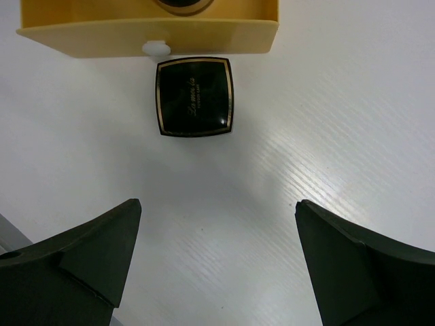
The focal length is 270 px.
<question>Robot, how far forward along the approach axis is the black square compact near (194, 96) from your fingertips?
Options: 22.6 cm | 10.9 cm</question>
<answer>10.9 cm</answer>
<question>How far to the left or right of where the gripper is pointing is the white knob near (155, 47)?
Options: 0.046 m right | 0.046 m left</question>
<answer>0.046 m left</answer>
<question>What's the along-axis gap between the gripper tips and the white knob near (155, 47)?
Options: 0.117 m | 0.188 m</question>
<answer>0.117 m</answer>
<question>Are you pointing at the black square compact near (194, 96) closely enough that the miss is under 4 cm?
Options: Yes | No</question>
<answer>Yes</answer>
